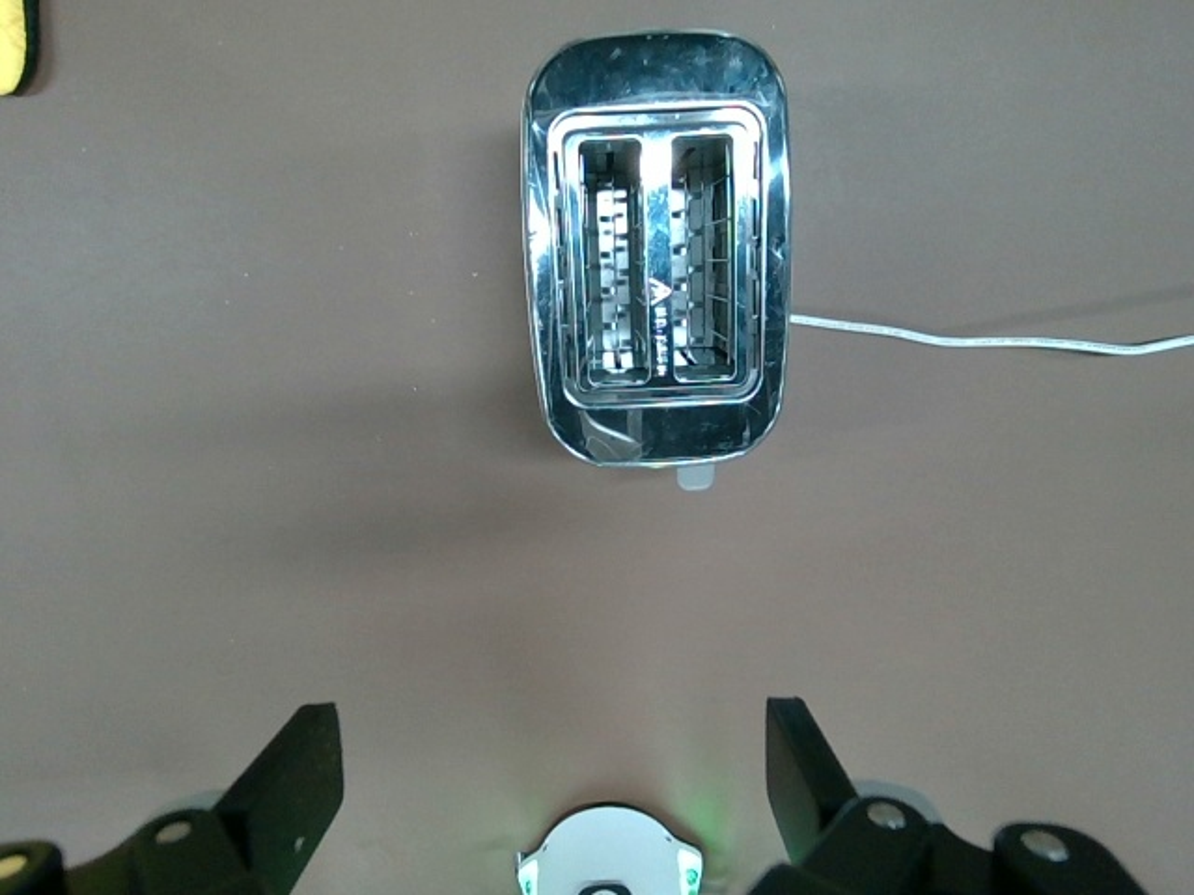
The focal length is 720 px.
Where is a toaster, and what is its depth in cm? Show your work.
Location: (657, 245)
Opposite edges: (523, 248), (790, 248)
Size in pixels = 790 - 523 = 267 px
Real size ≈ 15.4 cm
Distance = focal length · real size / size in pixels = 720 · 15.4 / 267 = 41.5 cm
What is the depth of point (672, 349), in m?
0.430
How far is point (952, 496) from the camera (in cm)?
63.8
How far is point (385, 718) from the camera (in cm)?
70.1
